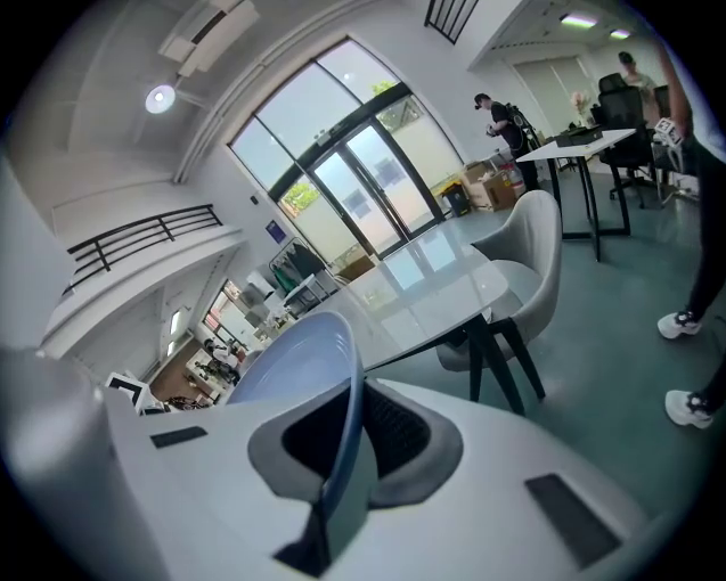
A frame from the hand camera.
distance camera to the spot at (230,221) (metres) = 3.1
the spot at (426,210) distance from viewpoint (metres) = 3.1
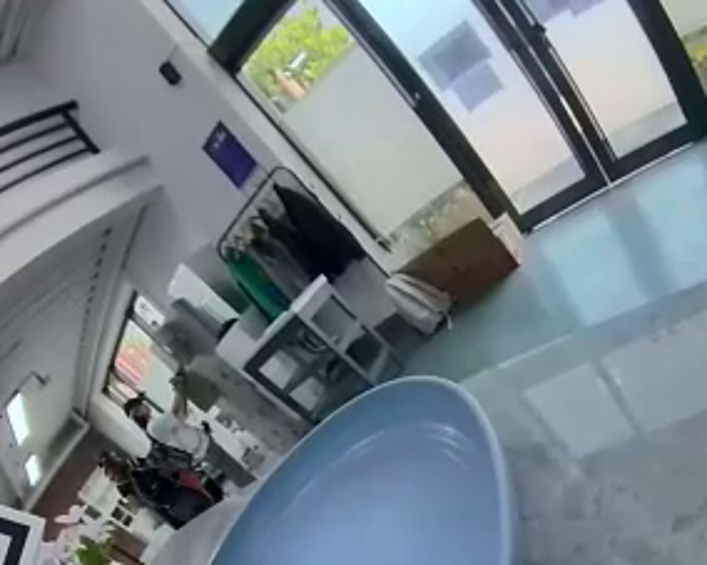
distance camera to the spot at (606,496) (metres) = 0.1
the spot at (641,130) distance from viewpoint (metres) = 2.1
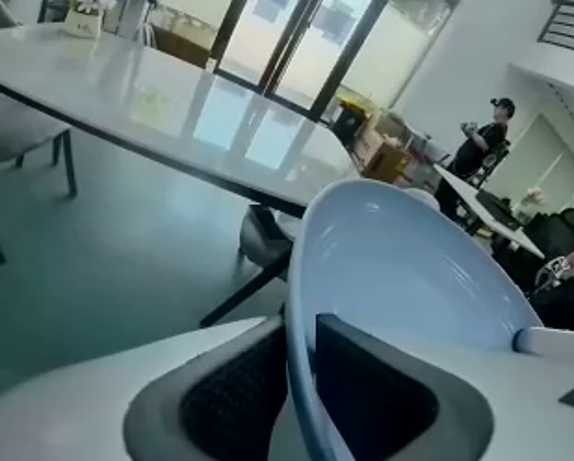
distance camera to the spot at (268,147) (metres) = 0.7
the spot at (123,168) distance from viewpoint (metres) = 1.4
